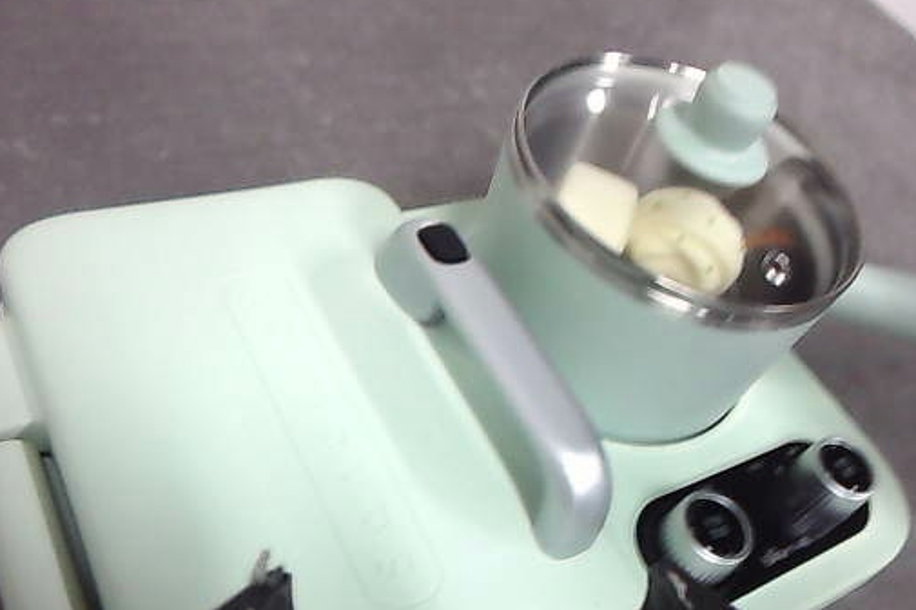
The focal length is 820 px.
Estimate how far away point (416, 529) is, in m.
0.278
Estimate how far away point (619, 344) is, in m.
0.325
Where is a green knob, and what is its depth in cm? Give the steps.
Pixel: (710, 131)
Opposite edges: (684, 165), (775, 92)
Apparent span = √((775 - 684)² + (165 - 92)²) = 117 px
Actual span ≈ 4.5 cm
Depth = focal length · actual span / apparent span = 820 · 4.5 / 117 = 31.5 cm
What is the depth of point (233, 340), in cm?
30.4
